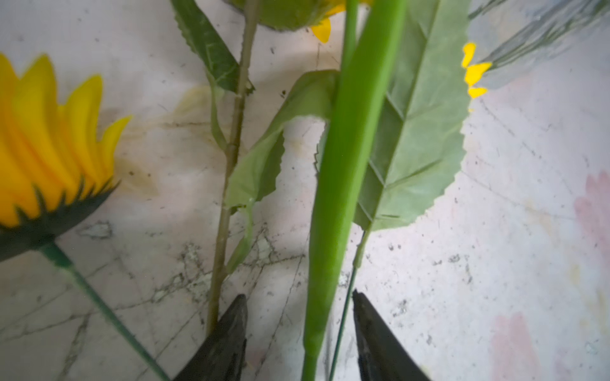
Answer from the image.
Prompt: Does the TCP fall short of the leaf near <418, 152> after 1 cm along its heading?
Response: Yes

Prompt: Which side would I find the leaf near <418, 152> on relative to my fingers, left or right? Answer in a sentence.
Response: The side of the gripper that the leaf near <418, 152> is on is the right.

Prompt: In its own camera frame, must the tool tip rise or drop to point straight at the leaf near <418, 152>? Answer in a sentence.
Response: As shown by the wrist cam, the gripper reaches the leaf near <418, 152> in aim by moving up.

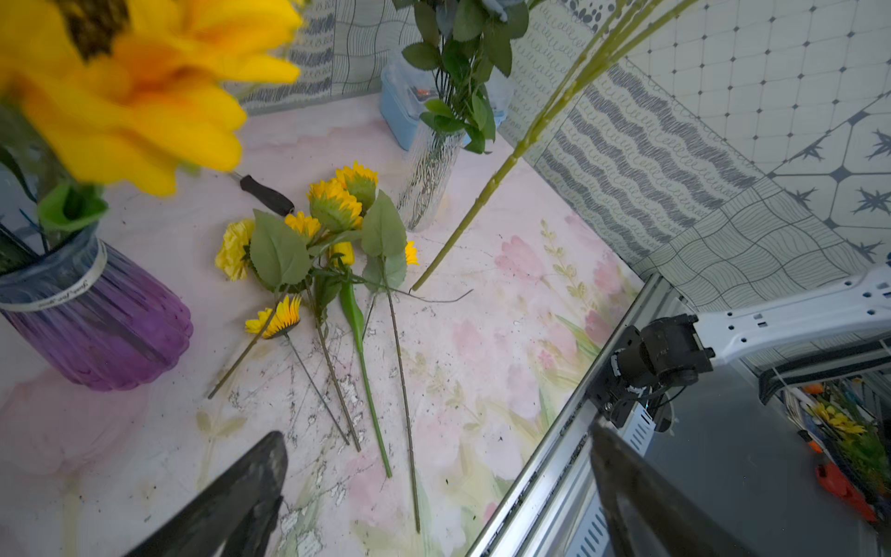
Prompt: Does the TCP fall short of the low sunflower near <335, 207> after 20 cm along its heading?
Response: Yes

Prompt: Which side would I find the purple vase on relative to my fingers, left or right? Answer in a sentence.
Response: The side of the gripper that the purple vase is on is the left.

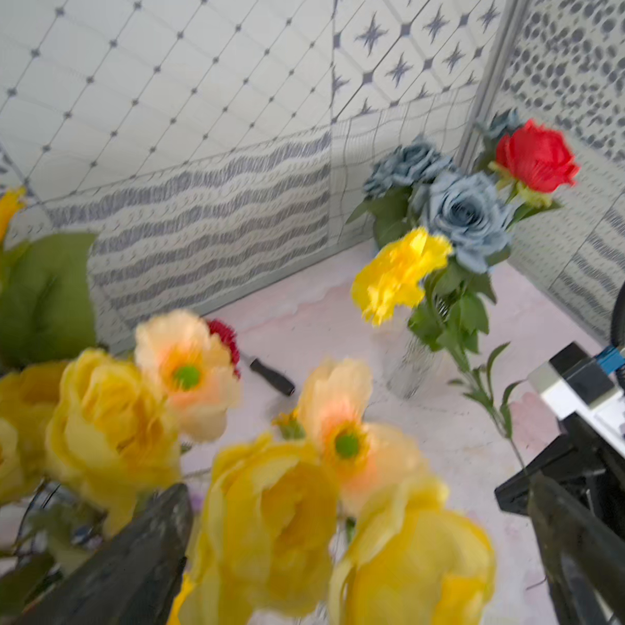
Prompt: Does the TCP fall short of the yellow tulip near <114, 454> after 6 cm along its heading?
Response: No

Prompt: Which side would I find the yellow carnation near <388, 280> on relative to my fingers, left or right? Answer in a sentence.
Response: The side of the gripper that the yellow carnation near <388, 280> is on is the right.

